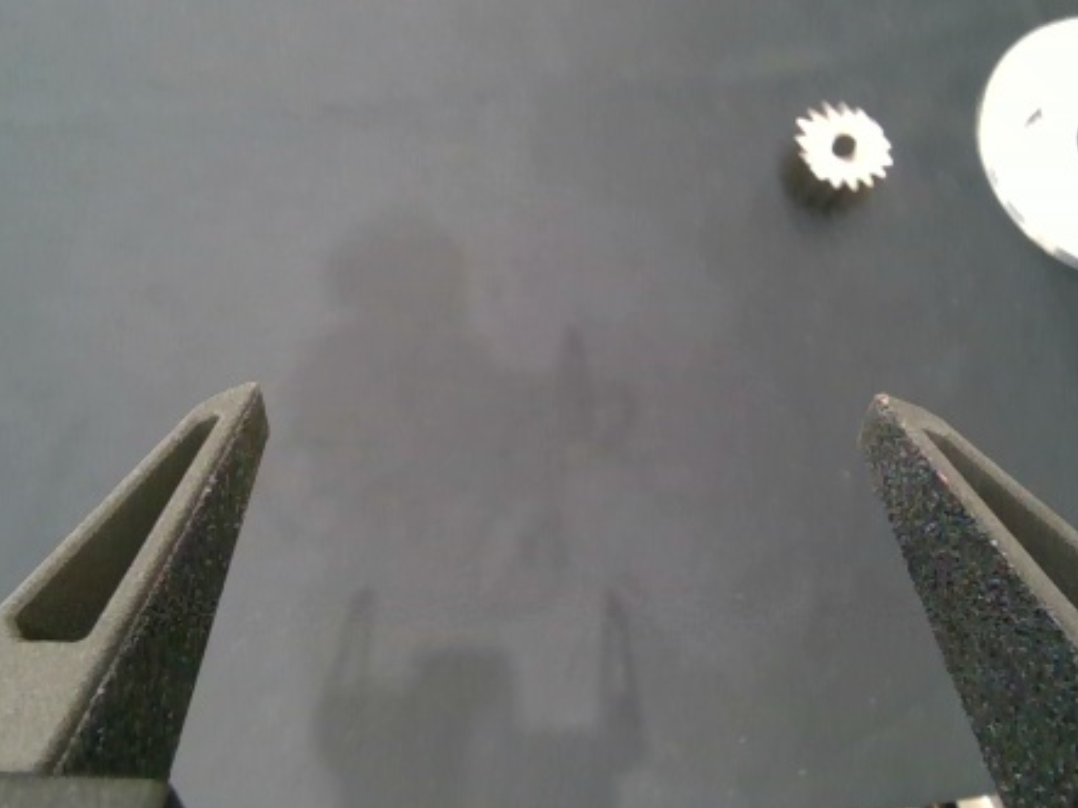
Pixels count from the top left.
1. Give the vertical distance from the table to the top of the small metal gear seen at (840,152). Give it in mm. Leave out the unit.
23
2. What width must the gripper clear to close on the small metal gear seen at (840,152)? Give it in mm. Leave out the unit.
46
